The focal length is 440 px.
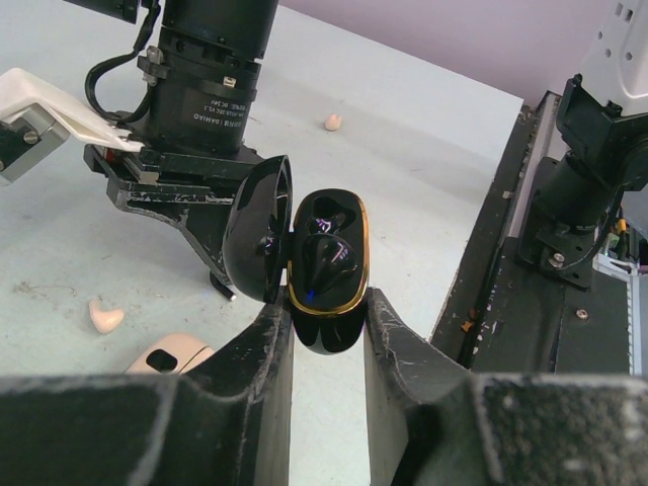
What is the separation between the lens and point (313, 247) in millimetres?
119

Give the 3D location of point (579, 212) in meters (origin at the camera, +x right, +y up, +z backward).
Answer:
(0.245, 0.030, -0.404)

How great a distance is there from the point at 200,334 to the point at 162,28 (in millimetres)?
190

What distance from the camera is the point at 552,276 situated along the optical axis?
0.383 meters

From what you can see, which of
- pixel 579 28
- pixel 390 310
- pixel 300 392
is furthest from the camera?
pixel 579 28

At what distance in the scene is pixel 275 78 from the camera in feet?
1.843

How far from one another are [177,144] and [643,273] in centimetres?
43.7

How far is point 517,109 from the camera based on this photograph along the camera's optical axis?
61.5 centimetres

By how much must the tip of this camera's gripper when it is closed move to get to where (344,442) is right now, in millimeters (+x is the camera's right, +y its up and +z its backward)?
(9, -106, -119)

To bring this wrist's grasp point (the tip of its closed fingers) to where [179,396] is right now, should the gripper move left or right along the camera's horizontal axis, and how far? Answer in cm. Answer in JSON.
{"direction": "left", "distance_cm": 1.7}

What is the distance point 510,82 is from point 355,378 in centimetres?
58.7

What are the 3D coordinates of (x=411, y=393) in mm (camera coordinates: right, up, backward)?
(12, -21, -61)

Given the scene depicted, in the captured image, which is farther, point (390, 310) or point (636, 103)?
point (636, 103)

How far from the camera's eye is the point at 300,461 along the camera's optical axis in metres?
0.257

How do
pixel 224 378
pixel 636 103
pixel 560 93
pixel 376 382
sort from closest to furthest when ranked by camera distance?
pixel 224 378
pixel 376 382
pixel 636 103
pixel 560 93

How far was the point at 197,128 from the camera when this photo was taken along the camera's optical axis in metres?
0.242

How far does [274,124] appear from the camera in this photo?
493mm

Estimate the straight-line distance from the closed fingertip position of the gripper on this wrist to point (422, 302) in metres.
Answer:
0.219

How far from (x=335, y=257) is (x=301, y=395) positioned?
0.194 m

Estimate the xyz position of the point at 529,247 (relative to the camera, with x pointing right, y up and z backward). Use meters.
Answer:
(0.192, -0.004, -0.399)

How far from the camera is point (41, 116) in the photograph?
202mm

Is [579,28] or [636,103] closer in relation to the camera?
[636,103]

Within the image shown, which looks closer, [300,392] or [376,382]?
[376,382]

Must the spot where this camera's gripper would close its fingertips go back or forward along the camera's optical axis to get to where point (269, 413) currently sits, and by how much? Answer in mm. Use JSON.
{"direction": "back", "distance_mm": 74}

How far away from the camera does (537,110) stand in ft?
2.217

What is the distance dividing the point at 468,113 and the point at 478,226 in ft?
0.710

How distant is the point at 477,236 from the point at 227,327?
0.846 feet
